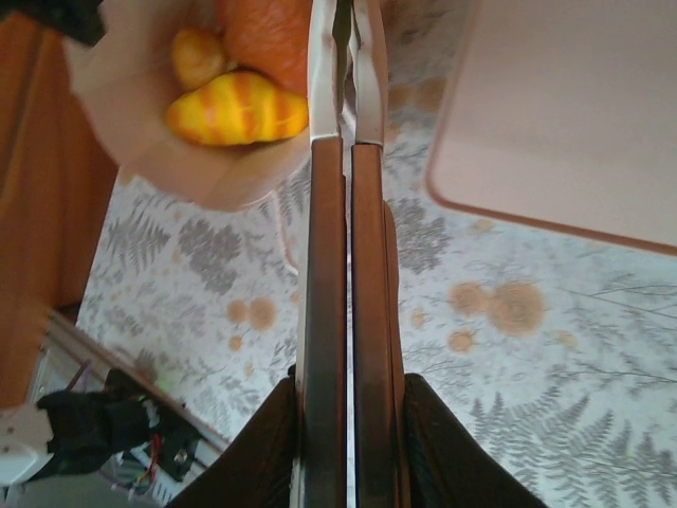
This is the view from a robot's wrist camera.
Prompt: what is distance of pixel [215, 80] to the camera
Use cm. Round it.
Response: 33

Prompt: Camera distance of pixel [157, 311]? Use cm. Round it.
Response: 59

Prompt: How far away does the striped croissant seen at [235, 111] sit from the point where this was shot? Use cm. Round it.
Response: 33

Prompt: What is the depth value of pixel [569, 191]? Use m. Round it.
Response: 0.34

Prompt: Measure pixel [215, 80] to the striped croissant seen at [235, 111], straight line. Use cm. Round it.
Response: 3

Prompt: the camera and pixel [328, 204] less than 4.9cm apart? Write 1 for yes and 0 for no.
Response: 0

